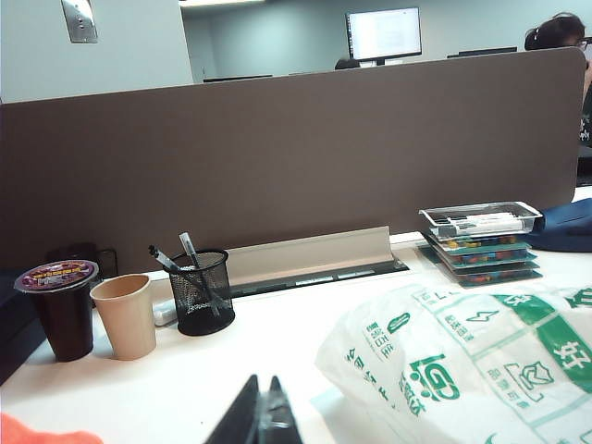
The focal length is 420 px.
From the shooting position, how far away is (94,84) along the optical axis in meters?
1.950

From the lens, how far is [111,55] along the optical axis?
2.007 m

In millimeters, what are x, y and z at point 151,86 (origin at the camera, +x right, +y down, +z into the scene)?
(-797, -714, 2201)

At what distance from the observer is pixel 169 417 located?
0.432m

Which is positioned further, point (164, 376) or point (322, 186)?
point (322, 186)

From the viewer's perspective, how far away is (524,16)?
4464 millimetres

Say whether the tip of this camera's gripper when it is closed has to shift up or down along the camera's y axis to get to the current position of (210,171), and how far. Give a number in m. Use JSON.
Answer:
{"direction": "up", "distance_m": 0.130}

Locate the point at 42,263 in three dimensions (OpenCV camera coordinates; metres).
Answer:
(-0.460, 0.070, 0.742)

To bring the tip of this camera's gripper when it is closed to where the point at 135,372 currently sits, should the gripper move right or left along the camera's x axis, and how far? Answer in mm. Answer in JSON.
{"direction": "left", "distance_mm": 197}

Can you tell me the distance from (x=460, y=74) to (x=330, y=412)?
0.631 m

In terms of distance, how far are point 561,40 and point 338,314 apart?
6.356 feet

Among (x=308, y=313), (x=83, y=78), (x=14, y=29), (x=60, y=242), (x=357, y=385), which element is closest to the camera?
(x=357, y=385)

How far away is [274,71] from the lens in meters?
5.243

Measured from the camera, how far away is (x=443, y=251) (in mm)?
705

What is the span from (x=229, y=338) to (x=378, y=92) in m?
0.490

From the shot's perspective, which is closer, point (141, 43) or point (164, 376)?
point (164, 376)

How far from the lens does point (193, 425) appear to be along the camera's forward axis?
1.370ft

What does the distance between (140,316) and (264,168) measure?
0.341 metres

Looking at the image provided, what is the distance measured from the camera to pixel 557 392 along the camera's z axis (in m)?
0.248

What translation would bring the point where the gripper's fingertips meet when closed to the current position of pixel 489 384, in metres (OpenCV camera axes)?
(0.124, 0.061, 0.165)

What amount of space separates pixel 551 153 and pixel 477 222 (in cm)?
27.4

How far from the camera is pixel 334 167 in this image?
0.778 metres

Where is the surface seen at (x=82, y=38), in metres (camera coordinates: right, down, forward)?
(-0.994, -0.831, 1.895)

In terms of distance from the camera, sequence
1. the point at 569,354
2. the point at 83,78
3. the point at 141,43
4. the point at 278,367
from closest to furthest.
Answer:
1. the point at 569,354
2. the point at 278,367
3. the point at 83,78
4. the point at 141,43

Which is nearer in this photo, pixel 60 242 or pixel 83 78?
pixel 60 242

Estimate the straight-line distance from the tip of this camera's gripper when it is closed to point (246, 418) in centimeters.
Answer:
1.4

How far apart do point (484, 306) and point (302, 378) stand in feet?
0.805
